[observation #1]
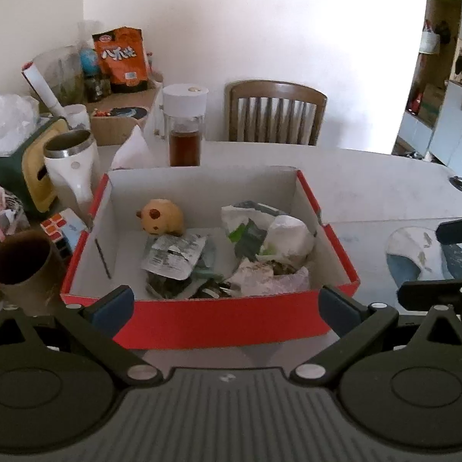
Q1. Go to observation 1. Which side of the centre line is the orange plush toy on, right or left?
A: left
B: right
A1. A

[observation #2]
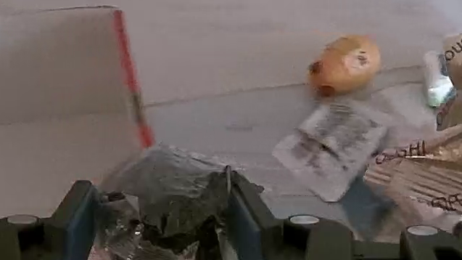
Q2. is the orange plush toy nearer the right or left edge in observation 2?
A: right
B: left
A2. A

